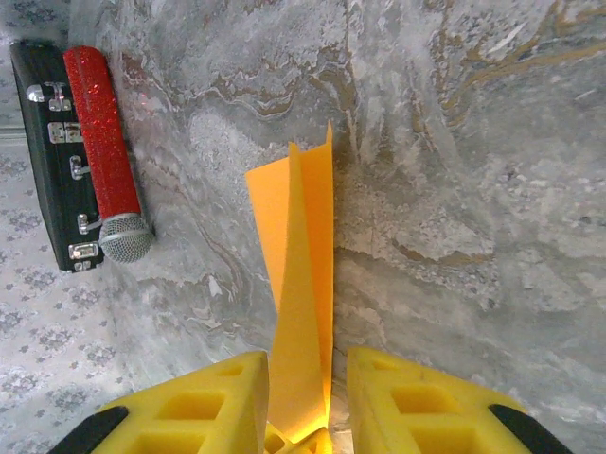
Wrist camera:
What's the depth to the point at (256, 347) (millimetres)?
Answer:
262 millimetres from the camera.
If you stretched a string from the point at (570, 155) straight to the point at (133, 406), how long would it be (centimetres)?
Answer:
Straight line: 11.7 centimetres.
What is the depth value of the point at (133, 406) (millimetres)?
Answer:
The depth is 65 millimetres.
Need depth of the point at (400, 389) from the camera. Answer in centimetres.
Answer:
Roughly 7.1 centimetres.
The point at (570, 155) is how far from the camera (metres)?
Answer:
Close to 0.097 metres.
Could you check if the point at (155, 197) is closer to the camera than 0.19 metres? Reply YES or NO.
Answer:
NO.
